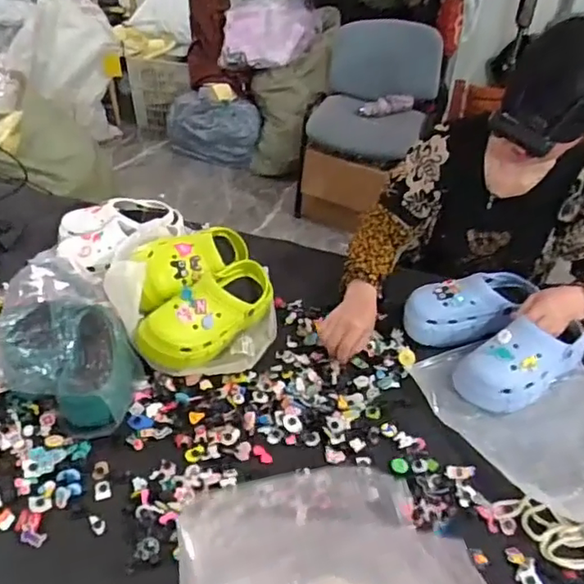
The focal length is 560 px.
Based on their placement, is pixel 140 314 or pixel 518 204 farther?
pixel 518 204

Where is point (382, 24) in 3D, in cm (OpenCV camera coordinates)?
(40.9, -120.0, 253.0)

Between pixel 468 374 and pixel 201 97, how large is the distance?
88.12 inches

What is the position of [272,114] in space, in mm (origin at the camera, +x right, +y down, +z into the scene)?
(-95, -855, 2707)

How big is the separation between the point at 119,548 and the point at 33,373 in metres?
0.28

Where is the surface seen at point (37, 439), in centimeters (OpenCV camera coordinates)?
(-38.7, 22.4, 85.1)

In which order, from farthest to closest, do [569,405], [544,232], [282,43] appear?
[282,43], [544,232], [569,405]

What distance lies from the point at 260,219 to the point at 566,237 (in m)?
1.65

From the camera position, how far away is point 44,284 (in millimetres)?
939

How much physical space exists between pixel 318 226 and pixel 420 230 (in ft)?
3.92

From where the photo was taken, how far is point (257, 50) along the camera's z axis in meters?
2.67

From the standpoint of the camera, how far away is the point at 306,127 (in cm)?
234.3

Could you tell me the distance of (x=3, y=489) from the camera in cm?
79.1

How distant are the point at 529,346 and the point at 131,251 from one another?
2.275ft

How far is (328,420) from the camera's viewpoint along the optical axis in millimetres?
884

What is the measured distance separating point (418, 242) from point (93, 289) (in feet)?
2.31

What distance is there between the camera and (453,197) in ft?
3.86

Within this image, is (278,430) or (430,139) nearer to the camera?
(278,430)

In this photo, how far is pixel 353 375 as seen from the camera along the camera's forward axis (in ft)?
3.12

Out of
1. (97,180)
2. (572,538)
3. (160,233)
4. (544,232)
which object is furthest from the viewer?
(97,180)

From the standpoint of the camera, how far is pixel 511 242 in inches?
45.70

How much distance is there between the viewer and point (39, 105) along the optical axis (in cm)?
174.6

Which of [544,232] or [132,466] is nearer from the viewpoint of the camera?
[132,466]
